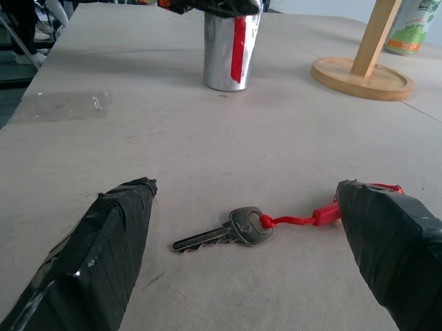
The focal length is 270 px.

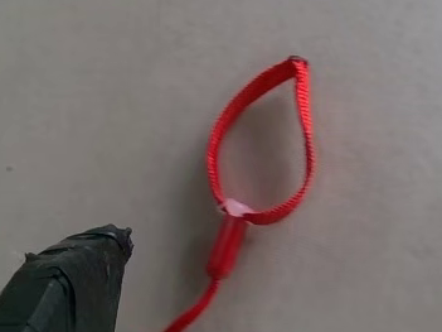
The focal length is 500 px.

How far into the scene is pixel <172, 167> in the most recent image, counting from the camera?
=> 0.150 metres
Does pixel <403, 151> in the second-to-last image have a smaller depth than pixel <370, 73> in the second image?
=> no
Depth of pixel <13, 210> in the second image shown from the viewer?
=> 0.148 metres
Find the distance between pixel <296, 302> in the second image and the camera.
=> 0.131 metres
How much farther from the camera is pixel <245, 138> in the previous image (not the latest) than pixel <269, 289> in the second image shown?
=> 0.090 metres
